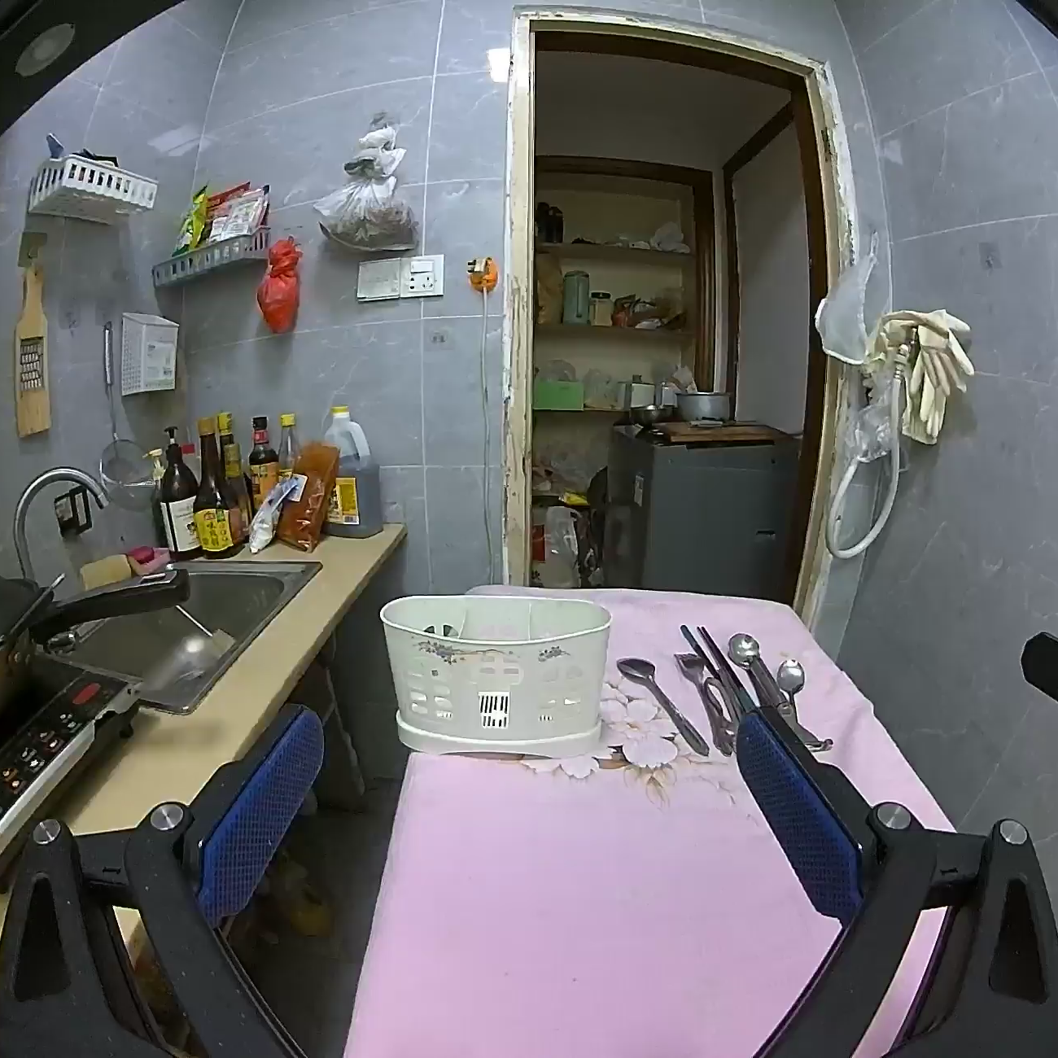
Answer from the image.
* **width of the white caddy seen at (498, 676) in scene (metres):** 0.174
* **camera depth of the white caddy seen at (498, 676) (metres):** 0.380
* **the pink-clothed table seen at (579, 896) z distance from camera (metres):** 0.285
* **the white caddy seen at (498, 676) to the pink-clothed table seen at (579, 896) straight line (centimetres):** 17.7
